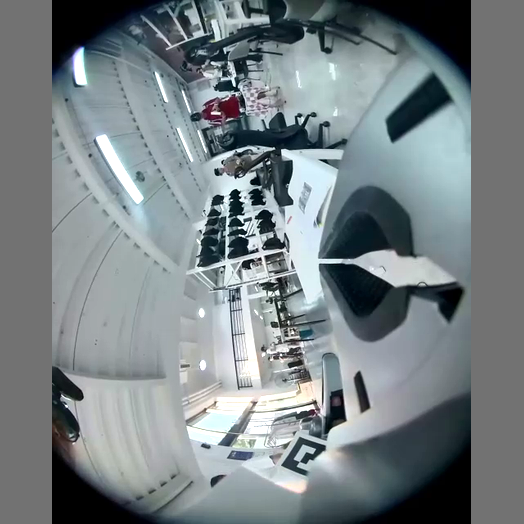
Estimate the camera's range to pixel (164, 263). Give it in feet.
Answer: 6.4 ft.
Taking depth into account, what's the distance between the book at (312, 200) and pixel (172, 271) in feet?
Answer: 8.7 ft.
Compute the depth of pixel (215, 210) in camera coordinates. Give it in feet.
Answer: 6.7 ft.
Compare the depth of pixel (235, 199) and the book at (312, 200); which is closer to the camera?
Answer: The book at (312, 200).
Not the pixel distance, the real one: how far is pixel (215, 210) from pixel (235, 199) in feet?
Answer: 1.5 ft.
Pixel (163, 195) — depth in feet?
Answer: 7.4 ft.
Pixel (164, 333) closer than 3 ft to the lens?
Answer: No.
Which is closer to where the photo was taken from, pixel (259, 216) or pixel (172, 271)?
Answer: Pixel (259, 216).
